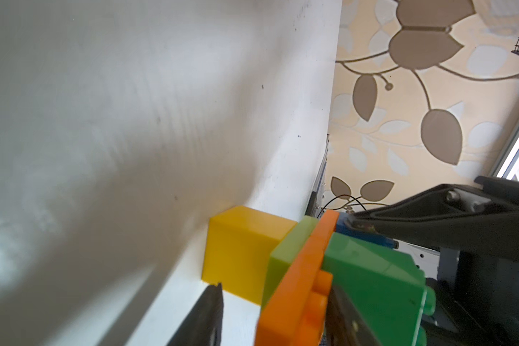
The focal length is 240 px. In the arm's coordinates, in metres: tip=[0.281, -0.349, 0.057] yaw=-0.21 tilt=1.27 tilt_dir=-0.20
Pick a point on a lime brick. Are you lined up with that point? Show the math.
Lime brick: pixel (289, 245)
Where the gripper would land if lowered vertically: (262, 294)
Offset right in the picture ≈ 0.021 m
Offset up in the picture ≈ 0.008 m
Picture right, in the arm's axes = (cos(yaw), sin(yaw)) = (cos(-0.21), sin(-0.21)) = (0.978, -0.208)
Picture up, in the arm's axes = (-sin(yaw), cos(yaw)) = (0.208, 0.978)
Move = offset right × picture right + offset up × picture up = 0.021 × (0.978, -0.208) + 0.008 × (0.208, 0.978) = (0.022, 0.003) m
Target = tip + move = (0.281, -0.349) + (0.022, 0.003) = (0.303, -0.346) m
Distance to move = √(0.022² + 0.003²) = 0.022 m
Lined up (within 0.02 m)? 0.022 ≥ 0.02, so no
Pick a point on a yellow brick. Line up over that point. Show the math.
Yellow brick: pixel (240, 253)
Where the gripper would land if lowered vertically: (262, 294)
Offset right in the picture ≈ 0.018 m (as if seen from straight overhead; perspective puts the point's pixel left of the landing spot)
Offset up in the picture ≈ -0.001 m
Picture right, in the arm's axes = (cos(yaw), sin(yaw)) = (cos(-0.21), sin(-0.21)) = (0.978, -0.208)
Picture up, in the arm's axes = (-sin(yaw), cos(yaw)) = (0.208, 0.978)
Move = offset right × picture right + offset up × picture up = 0.018 × (0.978, -0.208) + (-0.001) × (0.208, 0.978) = (0.017, -0.005) m
Target = tip + move = (0.281, -0.349) + (0.017, -0.005) = (0.298, -0.354) m
Distance to move = √(0.017² + (-0.005)²) = 0.018 m
Lined up to begin with (within 0.02 m)? 0.018 < 0.02, so yes
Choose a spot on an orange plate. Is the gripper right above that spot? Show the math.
Orange plate: pixel (284, 320)
Where the gripper would land if lowered vertically: (262, 294)
Offset right in the picture ≈ -0.018 m (as if seen from straight overhead; perspective puts the point's pixel right of the landing spot)
Offset up in the picture ≈ 0.019 m (as if seen from straight overhead; perspective puts the point's pixel below the landing spot)
Picture right, in the arm's axes = (cos(yaw), sin(yaw)) = (cos(-0.21), sin(-0.21)) = (0.978, -0.208)
Picture up, in the arm's axes = (-sin(yaw), cos(yaw)) = (0.208, 0.978)
Move = offset right × picture right + offset up × picture up = -0.018 × (0.978, -0.208) + 0.019 × (0.208, 0.978) = (-0.014, 0.022) m
Target = tip + move = (0.281, -0.349) + (-0.014, 0.022) = (0.267, -0.327) m
Distance to move = √((-0.014)² + 0.022²) = 0.026 m
Lined up (within 0.02 m)? 0.026 ≥ 0.02, so no
